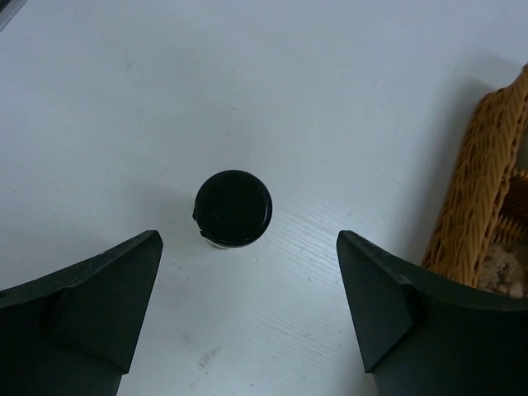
Operator: How far to the left or right of where the gripper is pointing is the small black-capped bottle seen at (232, 214) (mm)? Format: JSON Use signs: + is right.
Robot: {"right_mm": -9}
Operator: whats the distance to the wicker tray seen at (484, 209) from the gripper fingers
(in mm) Format: JSON
Robot: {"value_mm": 203}
Operator: By how much should the gripper move forward to bring its tips level with the small black-capped bottle seen at (232, 214) (mm)? Format: JSON
Robot: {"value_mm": 19}
